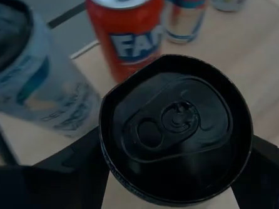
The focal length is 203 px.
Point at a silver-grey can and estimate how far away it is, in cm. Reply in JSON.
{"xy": [10, 66], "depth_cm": 8.8}
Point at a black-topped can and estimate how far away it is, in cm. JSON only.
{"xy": [176, 128], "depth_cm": 7.3}
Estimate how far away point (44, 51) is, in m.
0.10
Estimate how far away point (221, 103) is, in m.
0.08
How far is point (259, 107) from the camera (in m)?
0.29
